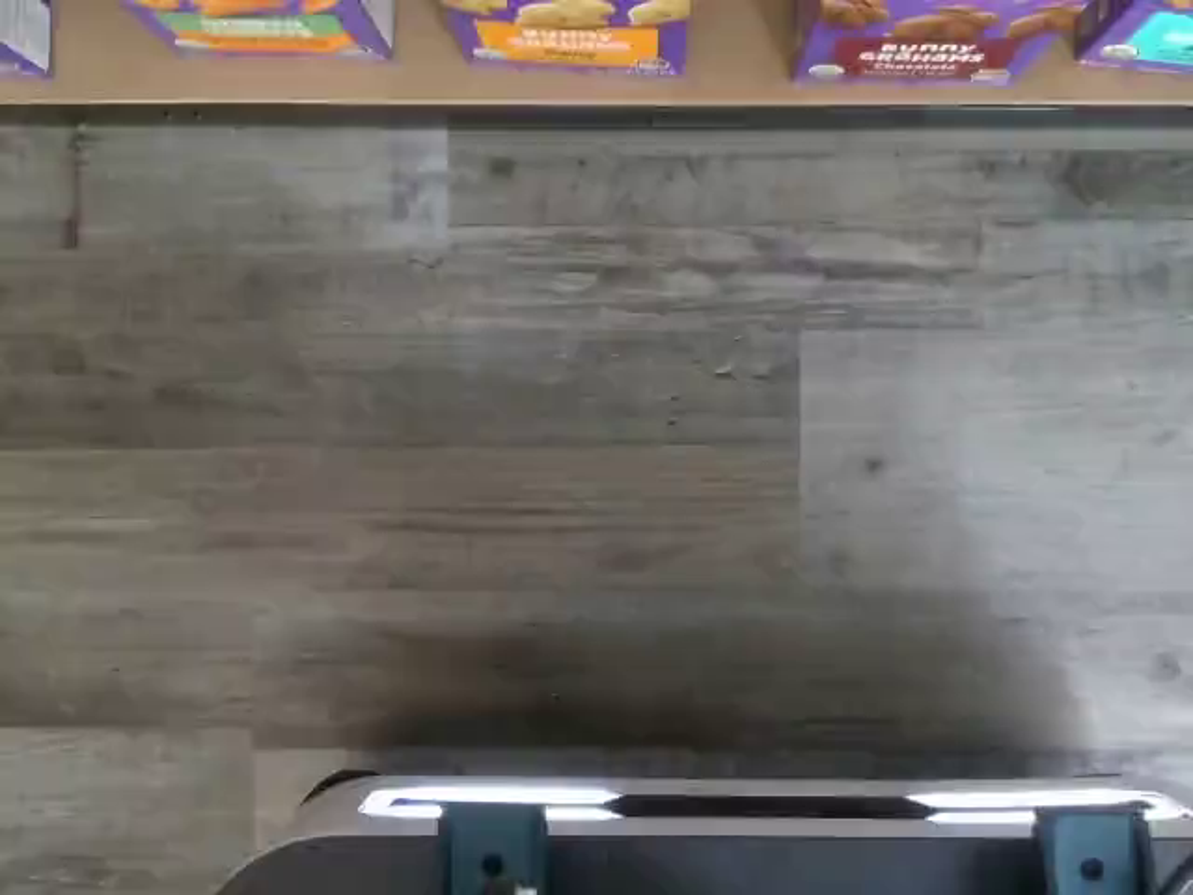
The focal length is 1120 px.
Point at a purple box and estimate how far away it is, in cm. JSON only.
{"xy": [908, 41], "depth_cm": 64.4}
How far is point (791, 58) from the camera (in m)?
0.724
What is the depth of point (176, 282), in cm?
81.0
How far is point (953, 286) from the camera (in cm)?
79.2
